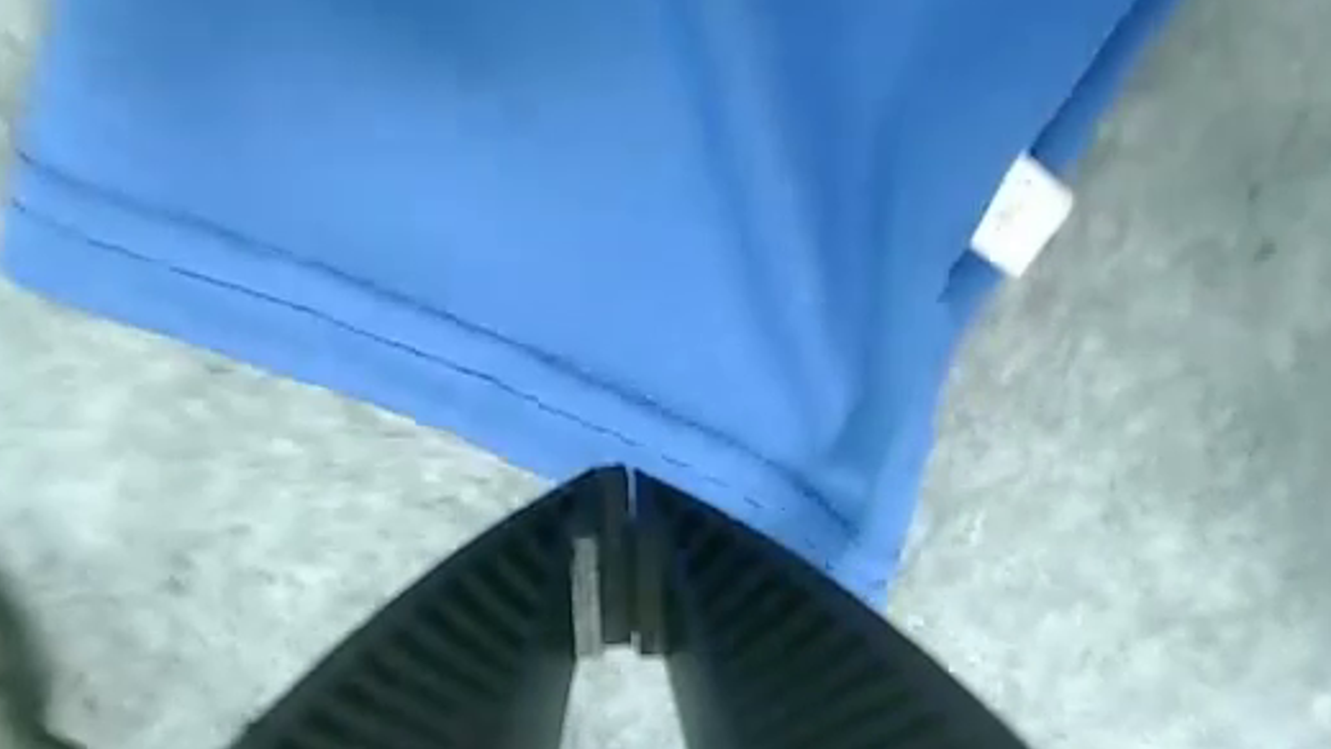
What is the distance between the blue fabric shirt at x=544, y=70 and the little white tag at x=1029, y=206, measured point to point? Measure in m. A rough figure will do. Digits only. 0.08
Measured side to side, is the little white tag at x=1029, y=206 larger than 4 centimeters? No
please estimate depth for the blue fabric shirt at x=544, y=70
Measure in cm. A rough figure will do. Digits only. 17
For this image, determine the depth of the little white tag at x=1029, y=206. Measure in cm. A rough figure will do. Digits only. 18
